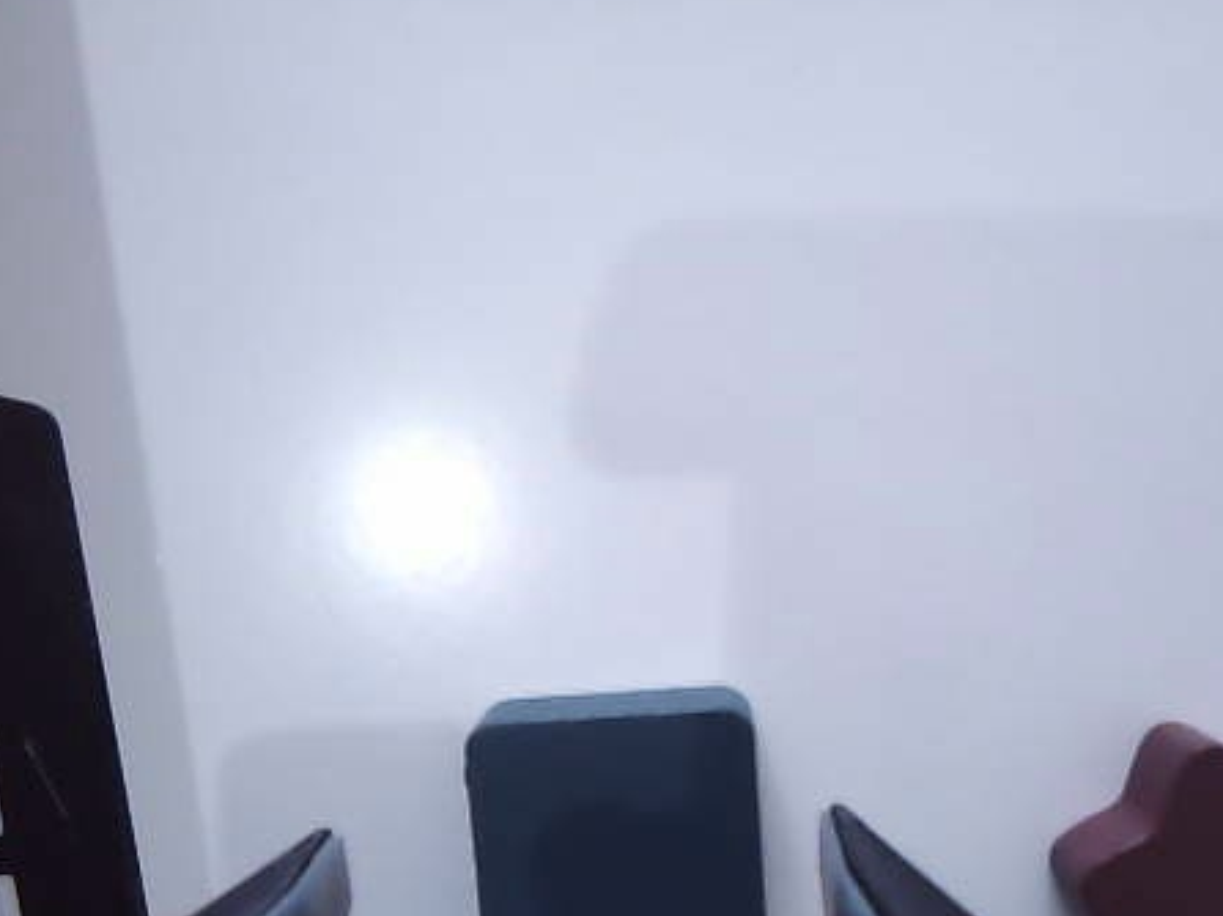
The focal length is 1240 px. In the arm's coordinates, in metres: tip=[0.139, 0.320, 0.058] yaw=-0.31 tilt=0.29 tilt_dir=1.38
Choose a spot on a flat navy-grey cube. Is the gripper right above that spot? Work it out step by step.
Flat navy-grey cube: at (615, 843)
Spot straight below the gripper: (579, 854)
Error right in the image ≈ 0.004 m
Error up in the image ≈ 0.002 m
Image right, in the arm's axes = (cos(yaw), sin(yaw)) = (cos(-0.31), sin(-0.31)) = (0.952, -0.305)
Image up, in the arm's axes = (-sin(yaw), cos(yaw)) = (0.305, 0.952)
Move = error right × image right + error up × image up = 0.004 × (0.952, -0.305) + 0.002 × (0.305, 0.952) = (0.004, 0.001) m
Target = tip + move = (0.139, 0.320) + (0.004, 0.001) = (0.143, 0.321) m
Length of the move = √(0.004² + 0.001²) = 0.004 m
Lined up (within 0.02 m)? 0.004 < 0.02, so yes
